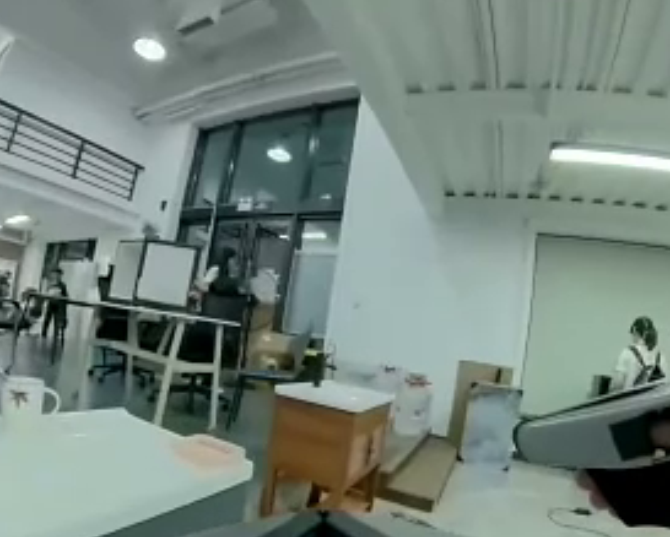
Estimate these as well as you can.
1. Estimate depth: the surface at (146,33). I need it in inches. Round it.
198 inches
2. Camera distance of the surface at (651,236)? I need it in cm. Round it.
344 centimetres
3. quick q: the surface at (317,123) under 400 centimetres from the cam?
No
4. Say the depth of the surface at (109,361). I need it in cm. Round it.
345 centimetres
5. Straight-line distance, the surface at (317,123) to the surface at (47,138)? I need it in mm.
4255 millimetres
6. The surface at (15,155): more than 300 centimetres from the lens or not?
Yes
